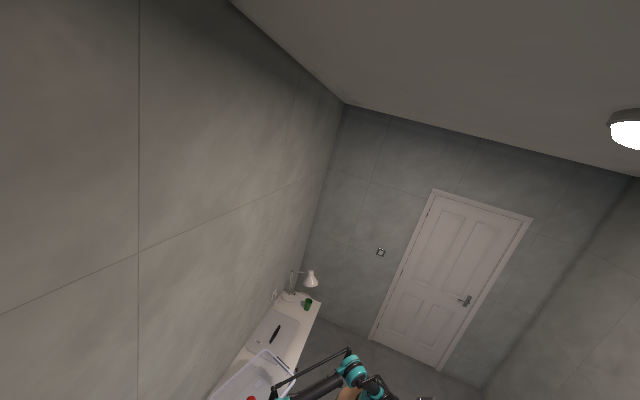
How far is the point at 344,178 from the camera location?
8.148 ft

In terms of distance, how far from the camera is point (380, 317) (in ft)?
9.068

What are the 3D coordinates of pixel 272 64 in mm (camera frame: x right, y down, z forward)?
(-187, -535, 901)

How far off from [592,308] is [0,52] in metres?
3.172

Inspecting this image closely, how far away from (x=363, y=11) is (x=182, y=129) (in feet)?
1.708

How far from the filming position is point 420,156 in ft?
7.296

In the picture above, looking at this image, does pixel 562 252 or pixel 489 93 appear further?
pixel 562 252

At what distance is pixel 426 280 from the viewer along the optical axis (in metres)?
2.513

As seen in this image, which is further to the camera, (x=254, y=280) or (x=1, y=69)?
(x=254, y=280)

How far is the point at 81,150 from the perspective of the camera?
421mm

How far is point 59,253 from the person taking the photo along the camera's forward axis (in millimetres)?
441

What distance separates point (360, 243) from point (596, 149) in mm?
1888

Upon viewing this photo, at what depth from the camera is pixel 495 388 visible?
2457 mm

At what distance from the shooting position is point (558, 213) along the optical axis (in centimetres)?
202.8

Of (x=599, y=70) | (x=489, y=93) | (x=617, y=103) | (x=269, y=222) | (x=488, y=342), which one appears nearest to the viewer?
(x=599, y=70)

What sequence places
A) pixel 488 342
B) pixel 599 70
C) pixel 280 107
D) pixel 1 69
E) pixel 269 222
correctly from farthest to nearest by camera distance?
pixel 488 342 → pixel 269 222 → pixel 280 107 → pixel 599 70 → pixel 1 69

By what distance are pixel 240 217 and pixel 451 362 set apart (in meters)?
3.078

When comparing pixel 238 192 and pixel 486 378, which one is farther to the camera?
pixel 486 378

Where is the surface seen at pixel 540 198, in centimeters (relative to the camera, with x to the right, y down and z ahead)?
(196.8, -1.3, 203.8)

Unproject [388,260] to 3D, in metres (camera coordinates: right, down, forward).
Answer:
(0.771, 0.681, 2.572)

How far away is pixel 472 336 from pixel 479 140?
2.106 metres

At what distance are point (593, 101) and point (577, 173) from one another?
193.7 centimetres

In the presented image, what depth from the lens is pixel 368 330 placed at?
9.412 feet
